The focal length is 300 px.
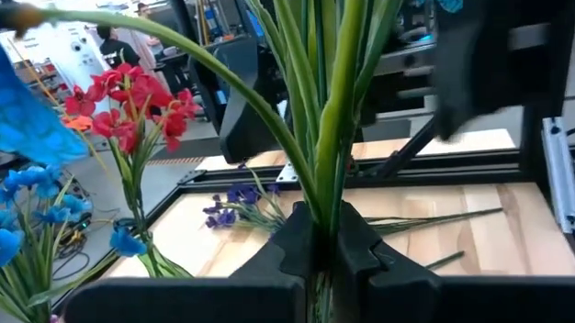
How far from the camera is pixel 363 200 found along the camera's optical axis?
0.53 m

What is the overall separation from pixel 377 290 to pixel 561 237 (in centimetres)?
44.7

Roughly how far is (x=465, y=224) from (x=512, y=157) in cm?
16.3

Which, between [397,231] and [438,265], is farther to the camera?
[397,231]

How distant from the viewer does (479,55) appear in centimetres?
12.1

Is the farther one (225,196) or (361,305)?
(225,196)

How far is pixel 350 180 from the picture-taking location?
1.859 feet

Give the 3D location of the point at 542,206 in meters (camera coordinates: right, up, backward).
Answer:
(0.353, -0.062, -0.405)

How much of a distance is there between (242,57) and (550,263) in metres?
0.41

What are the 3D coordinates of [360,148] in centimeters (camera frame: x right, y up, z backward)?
(16.7, 3.0, -68.0)

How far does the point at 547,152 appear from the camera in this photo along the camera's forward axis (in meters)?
0.39

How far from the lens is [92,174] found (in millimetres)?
3773

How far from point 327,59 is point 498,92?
0.299ft

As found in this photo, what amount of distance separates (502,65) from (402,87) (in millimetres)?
48

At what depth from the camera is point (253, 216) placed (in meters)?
0.56

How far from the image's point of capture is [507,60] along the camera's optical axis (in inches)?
4.97

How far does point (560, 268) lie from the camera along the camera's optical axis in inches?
12.89

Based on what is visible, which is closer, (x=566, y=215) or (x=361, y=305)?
(x=361, y=305)

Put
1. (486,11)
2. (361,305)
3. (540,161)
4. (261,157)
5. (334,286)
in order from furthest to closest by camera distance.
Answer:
1. (261,157)
2. (540,161)
3. (486,11)
4. (334,286)
5. (361,305)

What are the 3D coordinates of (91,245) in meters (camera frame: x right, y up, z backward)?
(-1.571, -0.673, -2.362)

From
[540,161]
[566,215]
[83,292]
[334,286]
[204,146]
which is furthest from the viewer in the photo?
[204,146]

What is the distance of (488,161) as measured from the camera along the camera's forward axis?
50.1cm

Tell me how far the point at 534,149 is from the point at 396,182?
202 millimetres
